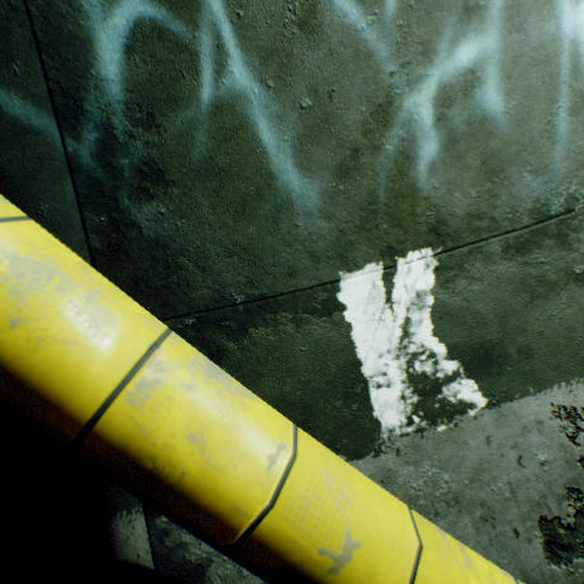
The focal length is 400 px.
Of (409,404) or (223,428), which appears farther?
(409,404)

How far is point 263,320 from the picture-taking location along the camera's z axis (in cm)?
225

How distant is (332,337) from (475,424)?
36.0 inches

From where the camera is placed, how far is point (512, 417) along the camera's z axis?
2.24 metres

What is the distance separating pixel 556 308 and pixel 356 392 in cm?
123

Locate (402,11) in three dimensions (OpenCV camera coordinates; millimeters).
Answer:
(525, -1345, 2180)

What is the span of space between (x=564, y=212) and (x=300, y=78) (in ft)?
5.39

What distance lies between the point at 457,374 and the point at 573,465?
29.0 inches

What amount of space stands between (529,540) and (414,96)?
241 cm

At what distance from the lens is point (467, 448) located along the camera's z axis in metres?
2.20

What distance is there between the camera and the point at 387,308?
237cm

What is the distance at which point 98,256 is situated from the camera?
2.02m

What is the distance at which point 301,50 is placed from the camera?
2138 millimetres

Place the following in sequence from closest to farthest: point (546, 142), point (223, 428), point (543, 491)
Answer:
point (223, 428), point (543, 491), point (546, 142)

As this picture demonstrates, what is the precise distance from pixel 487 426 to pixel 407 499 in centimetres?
61

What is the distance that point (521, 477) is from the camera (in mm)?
2148

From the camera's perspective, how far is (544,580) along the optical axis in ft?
6.54

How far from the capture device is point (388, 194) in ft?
7.94

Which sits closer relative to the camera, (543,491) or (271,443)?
(271,443)

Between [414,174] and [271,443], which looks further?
[414,174]

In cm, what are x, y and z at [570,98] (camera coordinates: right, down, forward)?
(147, -100, 239)

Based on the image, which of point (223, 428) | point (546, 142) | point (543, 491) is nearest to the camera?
point (223, 428)

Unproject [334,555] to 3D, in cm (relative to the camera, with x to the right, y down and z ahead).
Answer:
(11, 71, 101)
